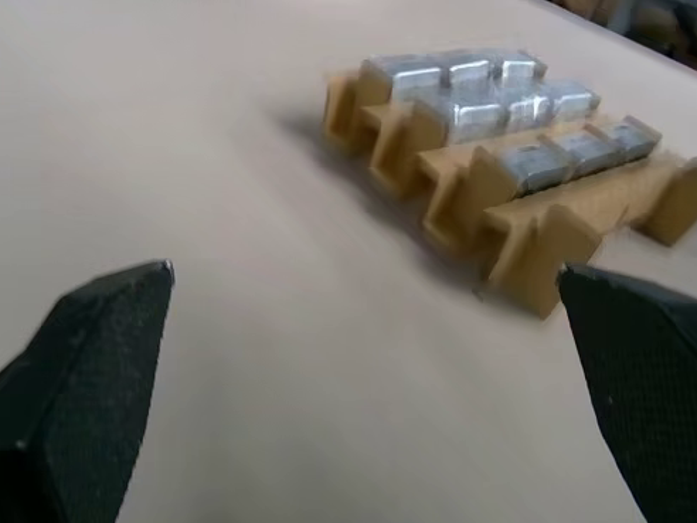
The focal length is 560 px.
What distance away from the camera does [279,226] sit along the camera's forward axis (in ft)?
0.770

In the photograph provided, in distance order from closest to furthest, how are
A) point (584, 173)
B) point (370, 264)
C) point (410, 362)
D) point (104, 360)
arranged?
point (104, 360) < point (410, 362) < point (370, 264) < point (584, 173)

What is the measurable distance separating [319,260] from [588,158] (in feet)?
0.497

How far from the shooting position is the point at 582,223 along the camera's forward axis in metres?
0.225

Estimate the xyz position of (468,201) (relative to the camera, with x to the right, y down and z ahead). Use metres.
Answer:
(0.055, -0.028, 0.263)

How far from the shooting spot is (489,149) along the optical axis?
26.6 centimetres

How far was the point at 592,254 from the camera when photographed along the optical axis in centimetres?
22.4

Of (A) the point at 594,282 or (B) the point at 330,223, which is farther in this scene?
(B) the point at 330,223

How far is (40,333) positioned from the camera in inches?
2.65

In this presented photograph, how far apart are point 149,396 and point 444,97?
234 millimetres

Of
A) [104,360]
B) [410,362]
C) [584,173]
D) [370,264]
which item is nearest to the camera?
[104,360]

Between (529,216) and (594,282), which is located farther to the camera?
(529,216)

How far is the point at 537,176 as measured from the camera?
0.830 ft

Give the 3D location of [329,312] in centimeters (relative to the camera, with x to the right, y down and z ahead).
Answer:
(-0.7, 1.8, 20.3)

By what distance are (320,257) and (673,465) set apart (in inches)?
6.44

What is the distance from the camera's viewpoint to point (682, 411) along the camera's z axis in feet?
0.240

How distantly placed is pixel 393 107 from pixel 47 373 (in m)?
0.252

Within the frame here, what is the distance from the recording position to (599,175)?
295 mm

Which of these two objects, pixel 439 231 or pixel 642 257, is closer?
pixel 439 231

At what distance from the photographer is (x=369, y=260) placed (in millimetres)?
235

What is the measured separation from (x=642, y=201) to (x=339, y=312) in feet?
0.679

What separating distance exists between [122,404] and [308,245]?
0.512ft

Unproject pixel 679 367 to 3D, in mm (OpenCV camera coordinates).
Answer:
(41, 13, 72)
